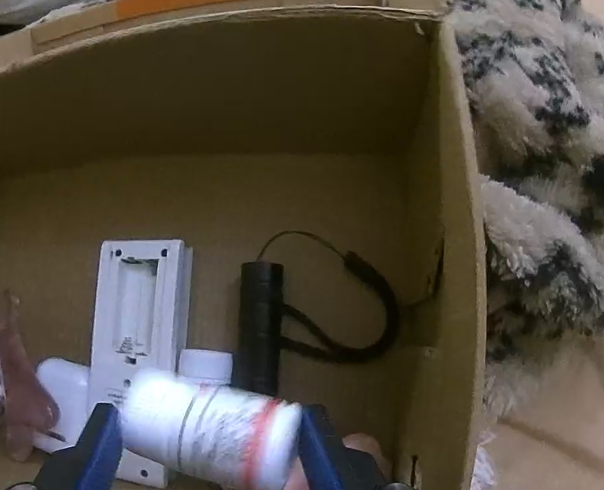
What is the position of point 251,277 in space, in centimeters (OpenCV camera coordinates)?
(-2.2, 1.4, 18.4)

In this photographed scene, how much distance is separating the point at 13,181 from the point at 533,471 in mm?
352

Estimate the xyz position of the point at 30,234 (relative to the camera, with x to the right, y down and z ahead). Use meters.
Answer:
(-0.165, -0.012, 0.220)

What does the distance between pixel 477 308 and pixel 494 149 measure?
0.139m

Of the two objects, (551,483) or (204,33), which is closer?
(204,33)

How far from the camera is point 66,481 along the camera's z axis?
6.4 centimetres

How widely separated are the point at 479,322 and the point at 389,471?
103 mm

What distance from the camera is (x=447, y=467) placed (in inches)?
3.95

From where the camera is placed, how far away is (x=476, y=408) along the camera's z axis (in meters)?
0.090

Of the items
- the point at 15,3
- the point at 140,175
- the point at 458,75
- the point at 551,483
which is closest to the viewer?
the point at 458,75

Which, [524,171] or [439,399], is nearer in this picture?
[439,399]

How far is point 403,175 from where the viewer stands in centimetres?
20.6

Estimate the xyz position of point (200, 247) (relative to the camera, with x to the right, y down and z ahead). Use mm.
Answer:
(-51, 1, 207)

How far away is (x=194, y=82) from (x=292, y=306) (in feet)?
0.359

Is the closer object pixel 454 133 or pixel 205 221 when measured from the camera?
pixel 454 133

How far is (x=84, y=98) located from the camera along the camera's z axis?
157 mm

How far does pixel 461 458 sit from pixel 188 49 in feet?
0.499

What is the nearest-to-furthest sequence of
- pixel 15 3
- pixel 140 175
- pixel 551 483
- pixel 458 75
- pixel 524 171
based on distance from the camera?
pixel 458 75, pixel 551 483, pixel 524 171, pixel 140 175, pixel 15 3

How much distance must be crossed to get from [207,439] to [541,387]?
0.175 metres

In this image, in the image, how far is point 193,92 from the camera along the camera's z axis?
0.162m

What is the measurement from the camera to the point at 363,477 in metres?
0.081

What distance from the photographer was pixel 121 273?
0.624 ft

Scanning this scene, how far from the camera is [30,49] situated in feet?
0.908
